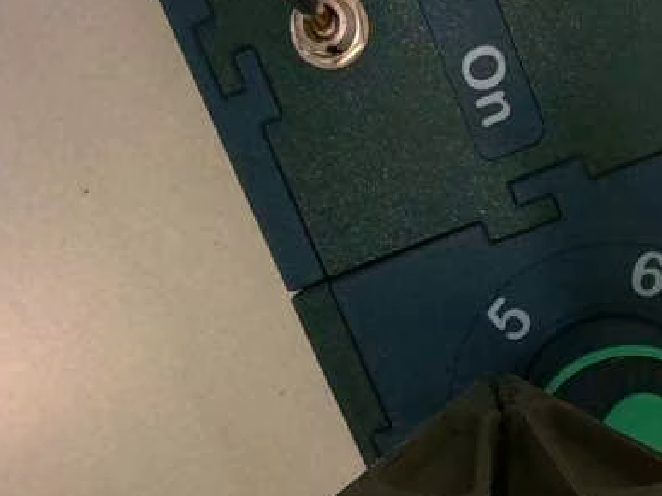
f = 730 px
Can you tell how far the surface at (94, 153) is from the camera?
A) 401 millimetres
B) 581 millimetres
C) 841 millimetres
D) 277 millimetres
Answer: D
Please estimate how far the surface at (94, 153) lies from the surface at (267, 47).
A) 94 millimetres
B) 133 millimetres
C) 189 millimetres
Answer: B
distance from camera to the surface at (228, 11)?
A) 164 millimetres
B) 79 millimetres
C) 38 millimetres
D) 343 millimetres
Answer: A
